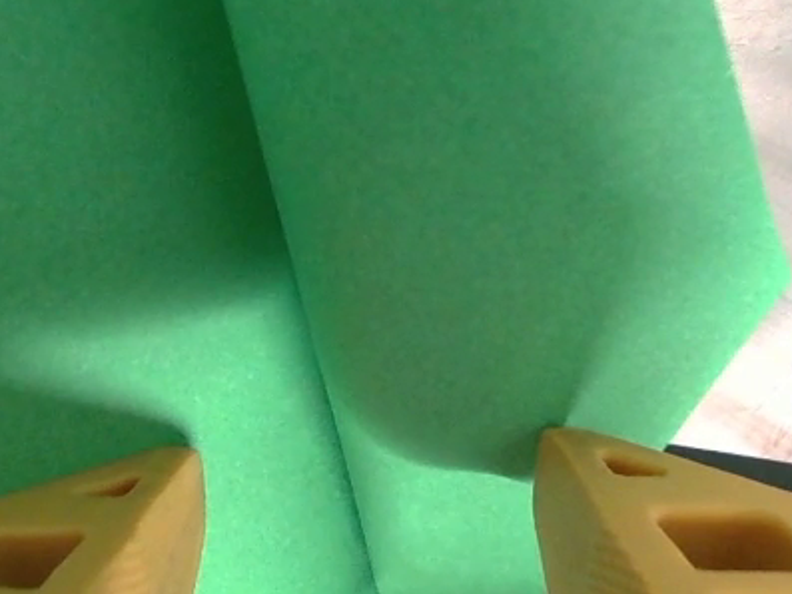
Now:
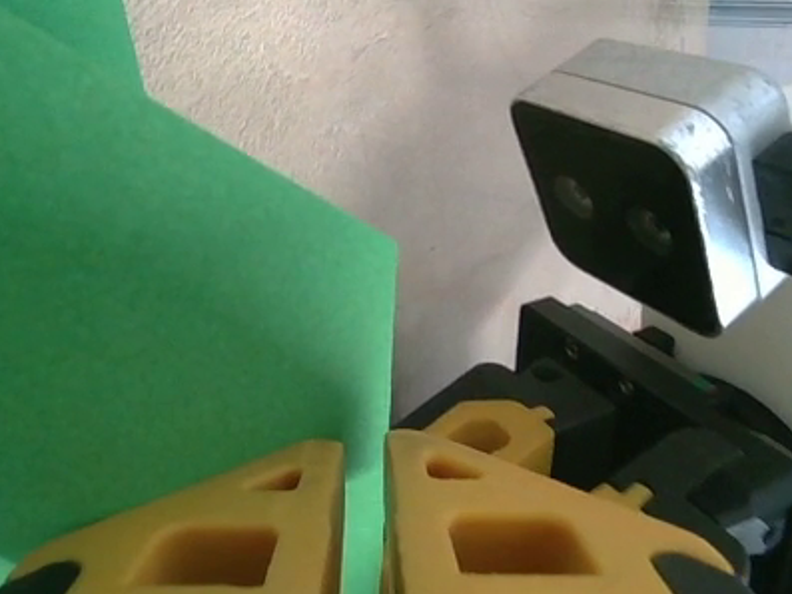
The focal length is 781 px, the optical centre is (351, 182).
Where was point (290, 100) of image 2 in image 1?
hidden
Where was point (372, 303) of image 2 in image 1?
[748, 271]
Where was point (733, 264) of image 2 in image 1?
out of view
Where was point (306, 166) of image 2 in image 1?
hidden
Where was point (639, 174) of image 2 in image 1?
moved
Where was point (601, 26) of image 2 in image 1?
out of view
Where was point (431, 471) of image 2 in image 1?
on the gripper
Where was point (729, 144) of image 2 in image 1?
out of view
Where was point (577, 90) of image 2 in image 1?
moved
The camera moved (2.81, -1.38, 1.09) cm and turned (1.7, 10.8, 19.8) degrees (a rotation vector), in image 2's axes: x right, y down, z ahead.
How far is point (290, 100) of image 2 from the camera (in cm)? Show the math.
In image 1: hidden, so can't triangulate
Depth ~ 12.8 cm
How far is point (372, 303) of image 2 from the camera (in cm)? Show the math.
In image 1: (748, 271)
Lens distortion: small
With the camera's turn undone = (748, 271) rotated by (-1.7, -10.8, -19.8) degrees = (590, 181)
Disparity in x = 590 - 372 = 218 px
Pixels from centre = 590 - 351 = 239 px
Depth = (focal length * move right - pixels from centre * move ahead) / disparity = (781 * 2.81 - 239 * 1.09) / 218 = (2194.61 - 260.51) / 218 = 1934.1 / 218 = 8.9 cm
